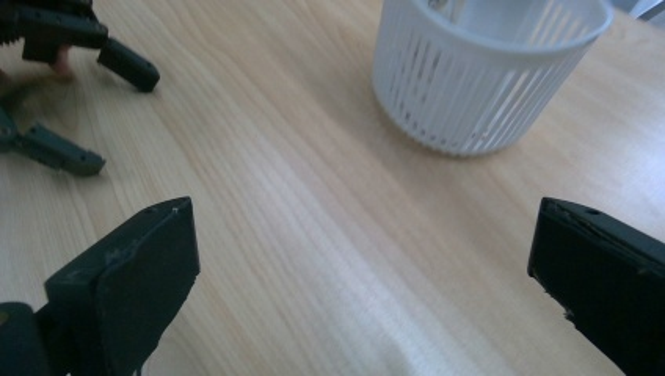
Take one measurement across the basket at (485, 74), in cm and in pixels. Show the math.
True span ≈ 11.8 cm
Edges: (372, 78), (565, 78)
Span in pixels = 565 − 372 = 193 px
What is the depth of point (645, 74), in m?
0.291
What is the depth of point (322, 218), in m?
0.208
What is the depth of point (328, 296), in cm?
18.2
